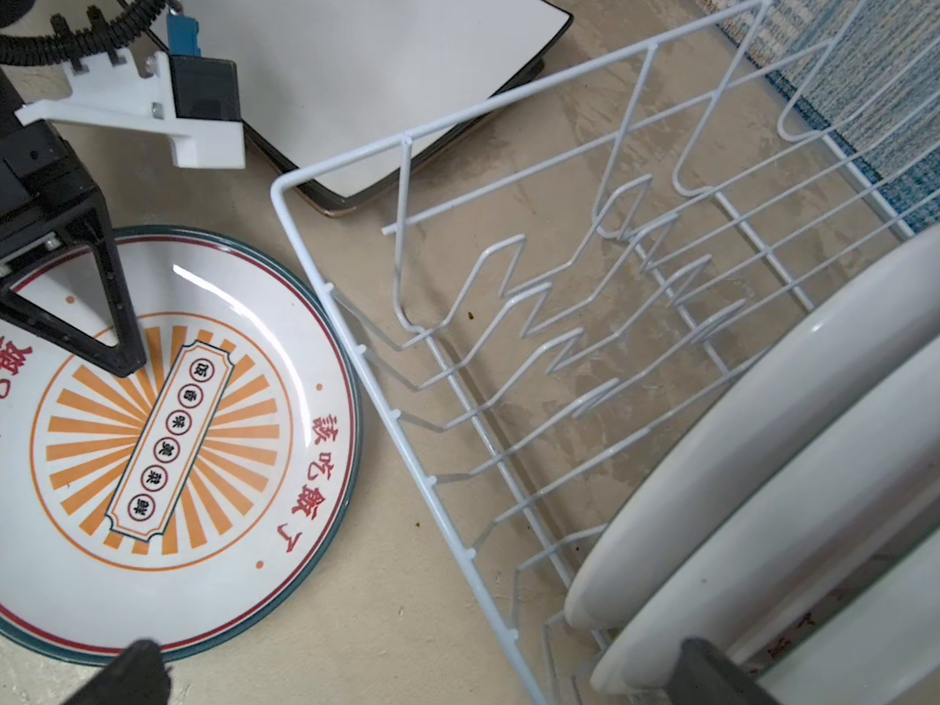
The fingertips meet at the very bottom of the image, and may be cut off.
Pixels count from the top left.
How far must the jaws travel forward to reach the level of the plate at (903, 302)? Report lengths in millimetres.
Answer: 70 mm
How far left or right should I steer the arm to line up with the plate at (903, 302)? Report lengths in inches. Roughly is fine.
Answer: right: 5 in
